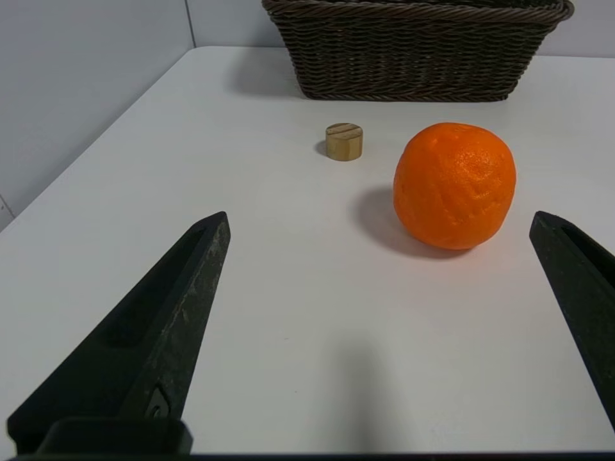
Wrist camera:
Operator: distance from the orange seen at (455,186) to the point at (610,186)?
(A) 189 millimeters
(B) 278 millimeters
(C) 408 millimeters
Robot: A
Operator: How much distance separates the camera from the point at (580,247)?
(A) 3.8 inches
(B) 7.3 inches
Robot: A
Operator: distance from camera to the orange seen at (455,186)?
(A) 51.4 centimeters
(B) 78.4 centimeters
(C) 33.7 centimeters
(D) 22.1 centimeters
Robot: D
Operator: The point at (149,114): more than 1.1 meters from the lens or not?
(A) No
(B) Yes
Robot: A
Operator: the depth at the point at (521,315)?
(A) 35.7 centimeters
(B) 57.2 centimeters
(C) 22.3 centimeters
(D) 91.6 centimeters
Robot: C
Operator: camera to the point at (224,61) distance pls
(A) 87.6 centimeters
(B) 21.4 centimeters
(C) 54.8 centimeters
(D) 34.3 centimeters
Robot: C
